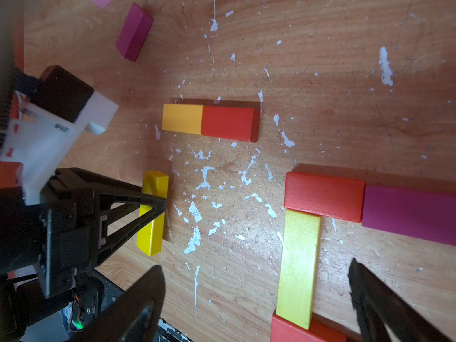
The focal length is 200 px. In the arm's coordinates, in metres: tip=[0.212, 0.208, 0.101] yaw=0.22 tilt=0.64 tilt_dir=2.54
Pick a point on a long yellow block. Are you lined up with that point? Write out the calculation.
Long yellow block: at (299, 265)
Going straight down, the gripper lands at: (300, 229)
Gap right in the picture ~ 0.000 m
Gap up in the picture ~ -0.029 m
Picture right, in the arm's axes = (cos(yaw), sin(yaw)) = (cos(0.22), sin(0.22)) = (0.976, 0.218)
Picture up, in the arm's axes = (-sin(yaw), cos(yaw)) = (-0.218, 0.976)
Move = gap right * picture right + gap up * picture up = 0.000 * (0.976, 0.218) + (-0.029) * (-0.218, 0.976) = (0.006, -0.028) m
Target = tip + move = (0.212, 0.208) + (0.006, -0.028) = (0.218, 0.180) m
Length of the move = sqrt(0.006**2 + (-0.028)**2) = 0.029 m
Lined up (within 0.02 m)? 0.029 >= 0.02, so no
